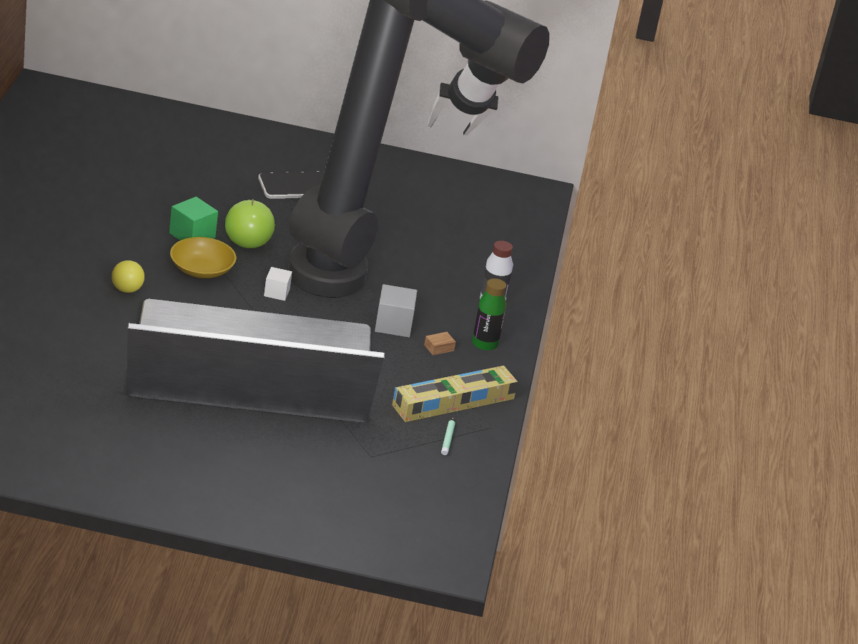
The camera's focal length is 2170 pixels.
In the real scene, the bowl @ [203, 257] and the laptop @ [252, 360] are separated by forty-nine centimetres, point to point.
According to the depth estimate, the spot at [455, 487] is three hundred eleven centimetres from the camera.
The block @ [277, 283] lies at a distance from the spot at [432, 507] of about fifty-three centimetres.
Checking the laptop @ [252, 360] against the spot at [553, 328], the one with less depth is the laptop @ [252, 360].
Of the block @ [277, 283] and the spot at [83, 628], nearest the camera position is the block @ [277, 283].
